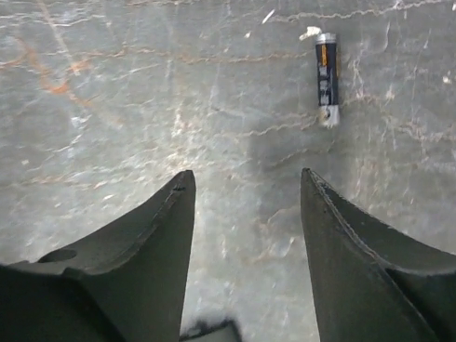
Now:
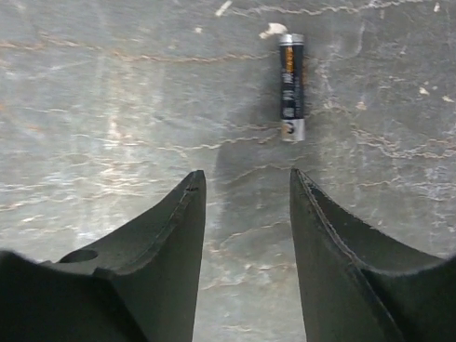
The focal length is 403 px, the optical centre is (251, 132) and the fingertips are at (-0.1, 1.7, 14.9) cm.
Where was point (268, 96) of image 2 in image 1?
[307, 88]
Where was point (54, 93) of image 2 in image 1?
[131, 91]
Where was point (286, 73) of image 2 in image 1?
[321, 67]
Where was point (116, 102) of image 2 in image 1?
[181, 97]
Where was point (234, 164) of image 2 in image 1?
[278, 149]
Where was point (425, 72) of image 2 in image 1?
[447, 63]
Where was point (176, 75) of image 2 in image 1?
[230, 73]
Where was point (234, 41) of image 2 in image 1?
[277, 43]
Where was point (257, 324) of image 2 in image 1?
[301, 295]
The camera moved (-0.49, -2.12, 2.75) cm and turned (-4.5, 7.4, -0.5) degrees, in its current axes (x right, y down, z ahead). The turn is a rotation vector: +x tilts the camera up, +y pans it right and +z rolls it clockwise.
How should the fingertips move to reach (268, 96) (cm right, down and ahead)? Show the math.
In image 1: (307, 88)
Lens distortion: small
With the camera's turn undone = (307, 88) rotated by (4.5, -7.4, 0.5) degrees = (255, 56)
Shift in y = 56 - 96 = -40 px
Pixels from centre = 56 - 132 = -76 px
Depth = (focal length * move down - pixels from centre * move ahead) / shift = (403 * (-2.12) - (-76) * 2.75) / (-40) = (-854.36 - (-209)) / (-40) = -645.36 / (-40) = 16.1 cm
Right of the camera = (x - centre x) * depth / focal length = (268 - 251) * 16.1 / 403 = 0.7 cm
Down from the camera = (y - centre y) * depth / focal length = (96 - 132) * 16.1 / 403 = -1.4 cm
From the fingertips = (right, down, depth) - fingertips = (0.7, -1.4, 16.1) - (-0.1, 1.7, 14.9) = (0.8, -3.1, 1.2) cm
Between the fingers? no
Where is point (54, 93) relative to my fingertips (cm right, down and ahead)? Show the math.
In image 1: (131, 91)
Lens distortion: small
With the camera's turn undone = (131, 91) rotated by (4.5, -7.4, 0.5) degrees = (70, 54)
Shift in y = 54 - 93 = -39 px
Pixels from centre = 54 - 132 = -78 px
Depth = (focal length * move down - pixels from centre * move ahead) / shift = (403 * (-2.12) - (-78) * 2.75) / (-39) = (-854.36 - (-214.5)) / (-39) = -639.86 / (-39) = 16.4 cm
Right of the camera = (x - centre x) * depth / focal length = (54 - 251) * 16.4 / 403 = -8.0 cm
Down from the camera = (y - centre y) * depth / focal length = (93 - 132) * 16.4 / 403 = -1.6 cm
From the fingertips = (right, down, depth) - fingertips = (-8.0, -1.6, 16.4) - (-0.1, 1.7, 14.9) = (-7.9, -3.3, 1.5) cm
Between the fingers? no
